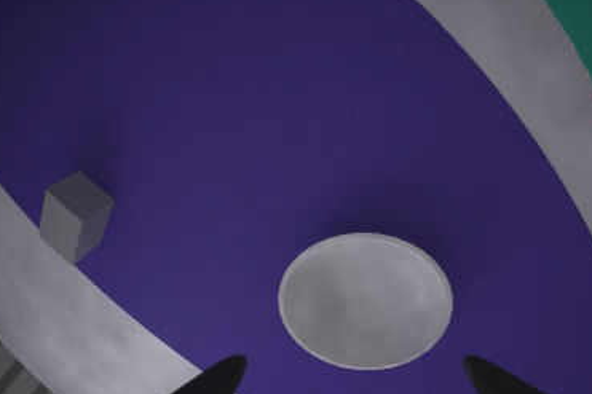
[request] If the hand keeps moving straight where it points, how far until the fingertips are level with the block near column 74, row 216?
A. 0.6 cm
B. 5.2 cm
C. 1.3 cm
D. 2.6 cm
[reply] B.
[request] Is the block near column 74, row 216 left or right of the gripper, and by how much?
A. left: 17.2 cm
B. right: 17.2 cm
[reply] A.
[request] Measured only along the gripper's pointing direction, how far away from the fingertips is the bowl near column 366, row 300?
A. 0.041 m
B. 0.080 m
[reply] B.
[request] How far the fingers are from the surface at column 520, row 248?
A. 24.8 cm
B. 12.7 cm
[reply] B.
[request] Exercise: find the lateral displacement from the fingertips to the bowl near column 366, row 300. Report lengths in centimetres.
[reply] right: 1.0 cm
